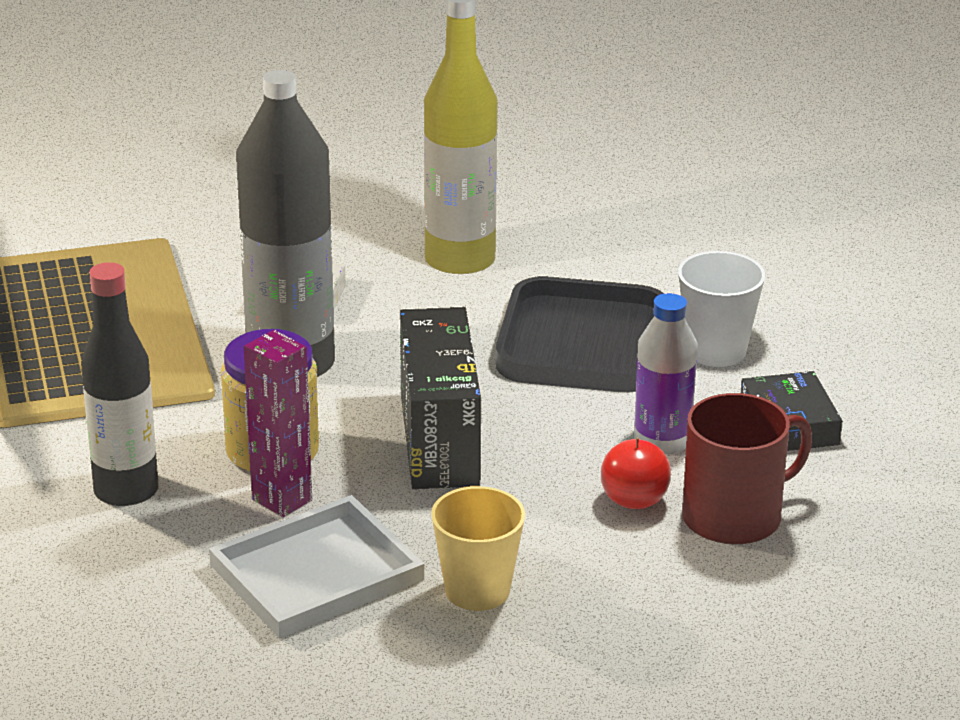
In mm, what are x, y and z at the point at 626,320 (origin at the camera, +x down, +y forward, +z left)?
(-40, 2485, -150)

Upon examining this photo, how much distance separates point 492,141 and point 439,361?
35.0cm

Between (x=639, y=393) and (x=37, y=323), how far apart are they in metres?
0.627

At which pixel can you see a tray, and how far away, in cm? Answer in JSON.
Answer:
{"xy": [574, 333], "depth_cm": 246.3}

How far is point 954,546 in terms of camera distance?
2171 mm

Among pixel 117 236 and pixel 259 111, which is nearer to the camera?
pixel 259 111

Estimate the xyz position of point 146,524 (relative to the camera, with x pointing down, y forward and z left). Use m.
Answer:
(0.148, 2.190, 0.301)

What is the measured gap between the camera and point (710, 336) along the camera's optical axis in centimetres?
239.4

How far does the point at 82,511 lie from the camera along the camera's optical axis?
2206 mm

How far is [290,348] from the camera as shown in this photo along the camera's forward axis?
212.8cm

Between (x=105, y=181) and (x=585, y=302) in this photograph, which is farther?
(x=105, y=181)

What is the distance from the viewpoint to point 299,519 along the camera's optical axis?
2.168 meters

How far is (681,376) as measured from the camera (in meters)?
2.246

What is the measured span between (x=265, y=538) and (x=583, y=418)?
35.9cm

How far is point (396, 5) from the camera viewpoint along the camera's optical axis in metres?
3.139

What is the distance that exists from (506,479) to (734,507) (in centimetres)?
22.7

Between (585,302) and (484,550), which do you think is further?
(585,302)

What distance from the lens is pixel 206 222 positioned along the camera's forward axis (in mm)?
2656
